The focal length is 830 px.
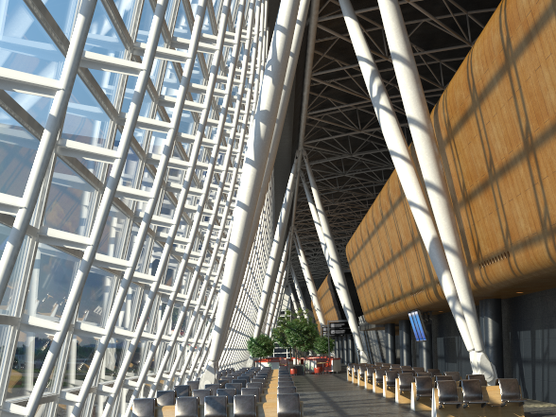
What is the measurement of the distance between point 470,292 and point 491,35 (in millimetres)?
7864

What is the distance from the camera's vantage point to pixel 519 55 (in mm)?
15870

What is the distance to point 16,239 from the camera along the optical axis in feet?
24.7

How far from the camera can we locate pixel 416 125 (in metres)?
22.4

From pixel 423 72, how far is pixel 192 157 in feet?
123

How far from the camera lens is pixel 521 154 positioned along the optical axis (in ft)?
55.8

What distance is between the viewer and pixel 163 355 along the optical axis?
23.3 m

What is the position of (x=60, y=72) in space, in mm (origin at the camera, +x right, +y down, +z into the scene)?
(-2638, -1624, 10375)

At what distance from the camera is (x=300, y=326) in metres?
54.9

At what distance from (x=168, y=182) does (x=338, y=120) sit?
37234 mm

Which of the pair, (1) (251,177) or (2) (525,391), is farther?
(2) (525,391)

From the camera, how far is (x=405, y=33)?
2235cm

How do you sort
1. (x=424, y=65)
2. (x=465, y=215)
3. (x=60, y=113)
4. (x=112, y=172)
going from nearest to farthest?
(x=60, y=113) → (x=112, y=172) → (x=465, y=215) → (x=424, y=65)

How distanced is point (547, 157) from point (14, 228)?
1096 cm

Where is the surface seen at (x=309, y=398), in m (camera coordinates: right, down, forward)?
(1.10, 6.40, 27.78)

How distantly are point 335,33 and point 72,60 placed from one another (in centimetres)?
3014

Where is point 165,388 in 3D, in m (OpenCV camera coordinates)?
(-3.21, 5.06, 23.16)

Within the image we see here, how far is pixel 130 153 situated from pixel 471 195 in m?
9.70

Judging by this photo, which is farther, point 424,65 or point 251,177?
point 424,65

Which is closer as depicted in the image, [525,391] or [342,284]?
[525,391]

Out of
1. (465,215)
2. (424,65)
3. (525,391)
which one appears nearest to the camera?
(465,215)

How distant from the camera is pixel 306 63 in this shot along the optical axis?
130ft

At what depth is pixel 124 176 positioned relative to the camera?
48.5ft
